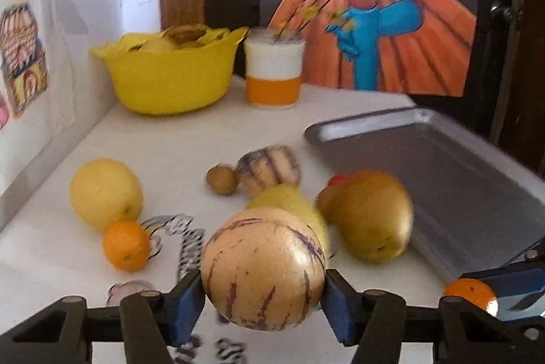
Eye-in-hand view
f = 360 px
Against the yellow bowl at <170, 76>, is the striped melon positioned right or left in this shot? right
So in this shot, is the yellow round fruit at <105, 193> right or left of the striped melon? left
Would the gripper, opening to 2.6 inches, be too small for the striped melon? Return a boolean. False
